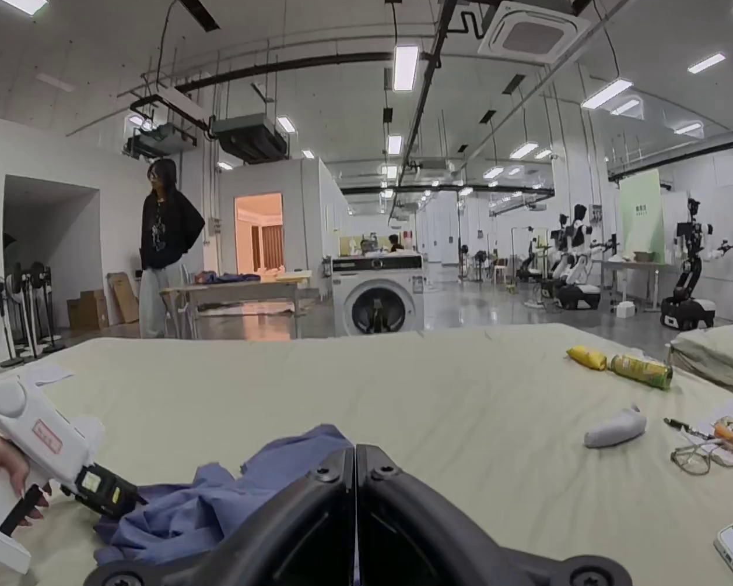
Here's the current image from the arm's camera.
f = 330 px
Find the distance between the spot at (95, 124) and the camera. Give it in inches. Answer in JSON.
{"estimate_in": 225.6}
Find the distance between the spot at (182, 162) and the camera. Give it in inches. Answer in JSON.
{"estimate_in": 237.6}
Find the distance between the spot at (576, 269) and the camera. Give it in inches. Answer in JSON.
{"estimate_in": 168.9}
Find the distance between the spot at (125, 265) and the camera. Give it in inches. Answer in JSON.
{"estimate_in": 192.2}
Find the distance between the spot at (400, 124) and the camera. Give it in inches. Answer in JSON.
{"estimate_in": 341.2}
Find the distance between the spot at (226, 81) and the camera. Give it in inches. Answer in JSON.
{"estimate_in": 160.5}
